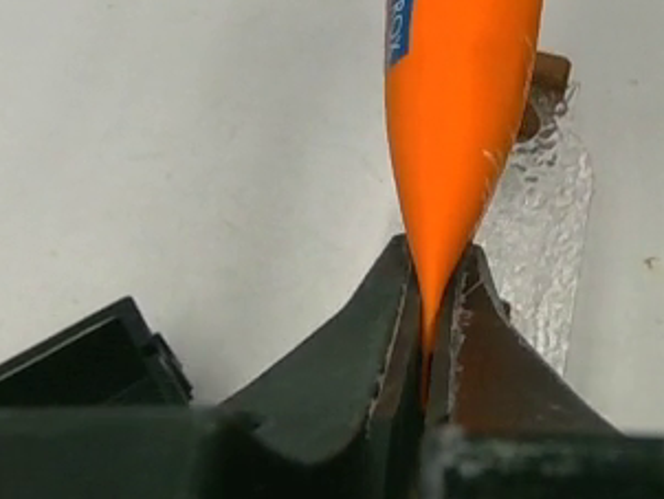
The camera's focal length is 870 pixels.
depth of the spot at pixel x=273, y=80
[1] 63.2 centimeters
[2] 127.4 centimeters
[1]
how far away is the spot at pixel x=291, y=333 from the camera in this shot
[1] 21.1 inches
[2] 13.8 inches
[1]
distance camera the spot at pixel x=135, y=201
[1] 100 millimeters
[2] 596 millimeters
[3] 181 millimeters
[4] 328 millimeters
[2]
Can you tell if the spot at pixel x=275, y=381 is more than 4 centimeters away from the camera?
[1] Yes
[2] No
[1]
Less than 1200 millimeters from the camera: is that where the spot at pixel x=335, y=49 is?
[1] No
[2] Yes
[2]
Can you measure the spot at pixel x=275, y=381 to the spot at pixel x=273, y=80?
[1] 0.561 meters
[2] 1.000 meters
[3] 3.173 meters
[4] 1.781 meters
[1]
